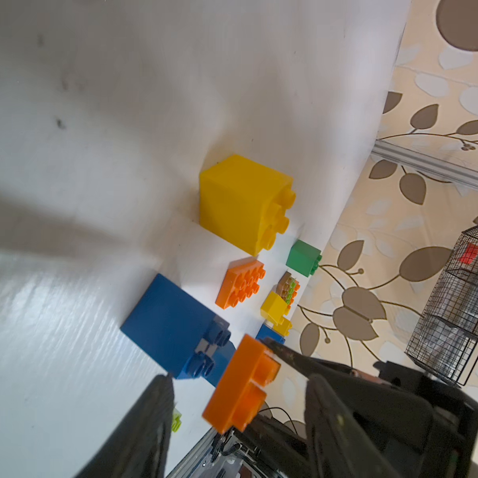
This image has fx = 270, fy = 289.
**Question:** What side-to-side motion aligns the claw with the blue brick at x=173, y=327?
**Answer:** Left: 1.3 inches.

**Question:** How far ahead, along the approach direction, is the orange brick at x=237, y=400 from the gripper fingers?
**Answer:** 0.6 inches.

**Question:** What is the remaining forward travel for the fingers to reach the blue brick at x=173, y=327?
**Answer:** 1.3 inches.

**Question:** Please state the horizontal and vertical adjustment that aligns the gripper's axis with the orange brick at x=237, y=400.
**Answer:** Left: 0.1 inches, down: 1.2 inches.

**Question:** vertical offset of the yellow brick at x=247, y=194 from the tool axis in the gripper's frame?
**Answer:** Up: 1.9 inches.

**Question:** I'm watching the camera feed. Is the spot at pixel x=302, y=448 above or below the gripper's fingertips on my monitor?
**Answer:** Below.

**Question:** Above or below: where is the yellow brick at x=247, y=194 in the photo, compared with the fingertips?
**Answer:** Above.

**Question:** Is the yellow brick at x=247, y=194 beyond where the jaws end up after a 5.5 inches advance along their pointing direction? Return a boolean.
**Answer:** False

